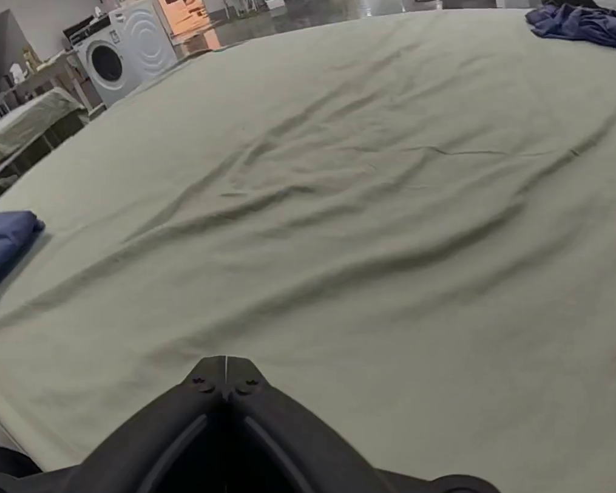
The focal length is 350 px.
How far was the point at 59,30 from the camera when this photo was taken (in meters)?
4.773

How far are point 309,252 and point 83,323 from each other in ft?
0.684

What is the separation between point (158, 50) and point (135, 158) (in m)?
2.631

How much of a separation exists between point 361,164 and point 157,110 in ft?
1.820

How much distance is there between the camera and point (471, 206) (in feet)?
0.861

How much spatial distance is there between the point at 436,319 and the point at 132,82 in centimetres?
292.8

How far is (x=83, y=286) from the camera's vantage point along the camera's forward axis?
0.293 metres

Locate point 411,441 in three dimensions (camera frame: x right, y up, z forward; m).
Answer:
(0.058, -0.099, 0.159)

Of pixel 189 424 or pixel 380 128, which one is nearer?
pixel 189 424

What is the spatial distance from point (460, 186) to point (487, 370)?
0.530 feet

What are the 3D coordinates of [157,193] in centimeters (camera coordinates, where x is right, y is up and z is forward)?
(-18.3, 6.5, 39.2)

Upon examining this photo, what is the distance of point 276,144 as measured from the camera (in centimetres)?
40.2

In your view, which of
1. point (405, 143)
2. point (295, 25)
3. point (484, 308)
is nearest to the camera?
point (484, 308)

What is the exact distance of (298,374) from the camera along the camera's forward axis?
0.200m

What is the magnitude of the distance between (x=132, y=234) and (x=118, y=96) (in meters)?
2.830

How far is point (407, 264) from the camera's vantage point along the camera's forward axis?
0.239 meters

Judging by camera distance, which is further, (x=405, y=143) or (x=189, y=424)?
(x=405, y=143)

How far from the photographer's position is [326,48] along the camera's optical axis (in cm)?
68.7

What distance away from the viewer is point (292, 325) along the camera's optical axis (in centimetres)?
22.6

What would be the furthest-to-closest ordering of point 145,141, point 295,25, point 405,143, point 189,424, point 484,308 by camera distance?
point 295,25 > point 145,141 > point 405,143 > point 484,308 > point 189,424

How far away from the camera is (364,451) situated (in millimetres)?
161

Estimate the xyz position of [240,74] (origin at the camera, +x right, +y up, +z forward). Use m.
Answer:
(-0.138, 0.385, 0.699)
